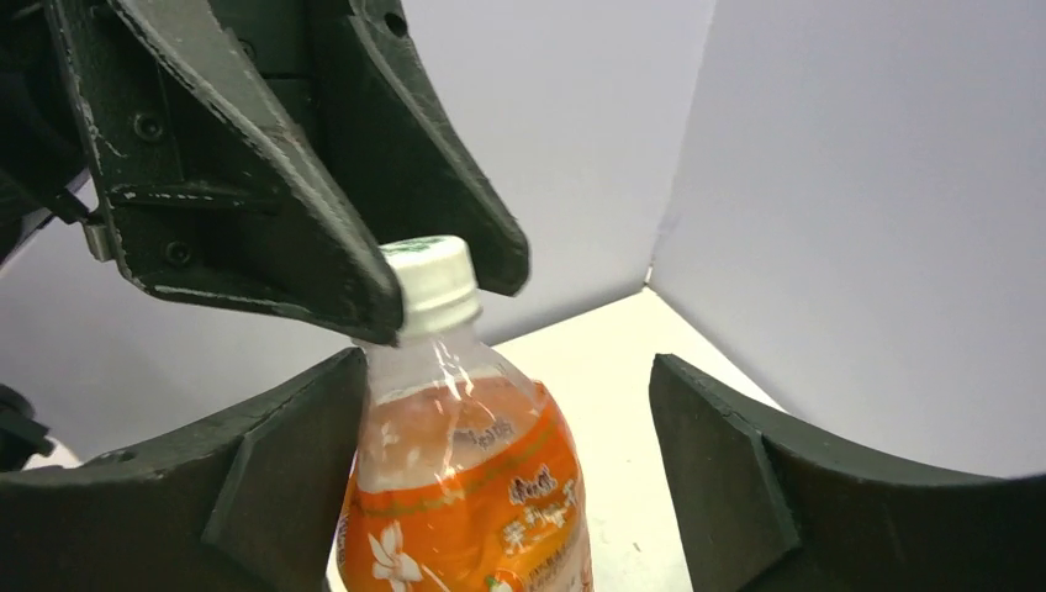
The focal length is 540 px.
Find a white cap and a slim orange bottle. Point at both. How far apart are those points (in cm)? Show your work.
White cap: at (429, 262), depth ≈ 10.6 cm
Slim orange bottle: at (463, 511), depth ≈ 10.2 cm
Difference in the image plane ≈ 4.8 cm
Depth difference = 10.6 - 10.2 = 0.4 cm
Total distance = sqrt(difference in the image plane^2 + depth difference^2) = sqrt(4.8^2 + 0.4^2) = 4.8 cm
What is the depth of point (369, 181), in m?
0.147
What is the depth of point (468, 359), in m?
0.112
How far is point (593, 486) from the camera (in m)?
0.729
